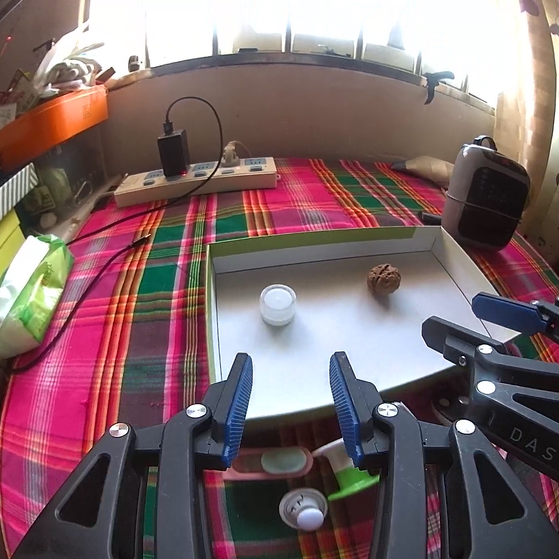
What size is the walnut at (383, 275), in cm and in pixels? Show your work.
Real size ≈ 2.6 cm
Edge pixels: (383, 264), (383, 295)
Size in pixels = 295 - 264 = 31 px
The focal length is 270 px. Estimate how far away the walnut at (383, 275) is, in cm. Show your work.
Depth = focal length · real size / size in pixels = 270 · 2.6 / 31 = 22.6 cm
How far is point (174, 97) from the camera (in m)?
0.365
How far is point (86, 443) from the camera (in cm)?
12.1
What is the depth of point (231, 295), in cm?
21.6
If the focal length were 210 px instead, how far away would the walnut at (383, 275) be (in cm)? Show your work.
Depth = focal length · real size / size in pixels = 210 · 2.6 / 31 = 17.6 cm
